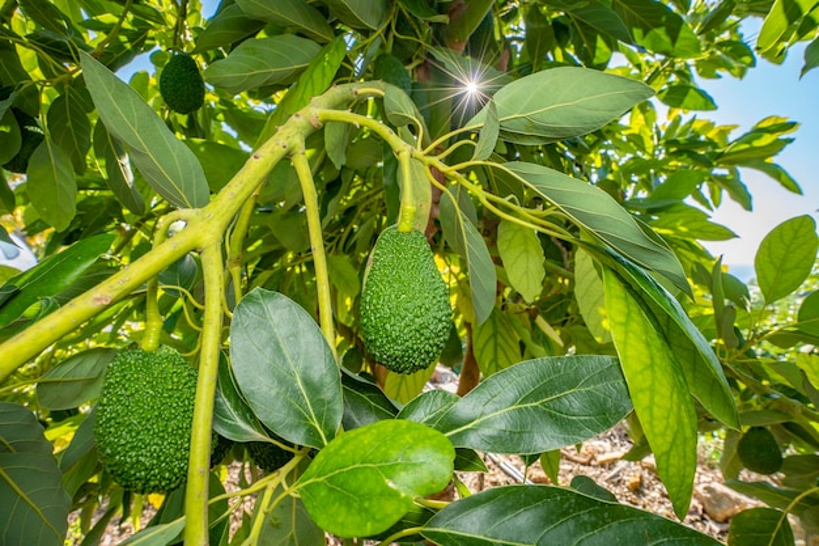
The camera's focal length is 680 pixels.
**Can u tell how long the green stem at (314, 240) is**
About 0.150 metres.

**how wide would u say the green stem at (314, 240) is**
About 0.007 metres.

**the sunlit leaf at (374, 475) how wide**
About 0.051 metres.

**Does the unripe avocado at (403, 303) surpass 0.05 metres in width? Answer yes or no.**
Yes.

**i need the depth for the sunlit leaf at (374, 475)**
About 0.345 metres.

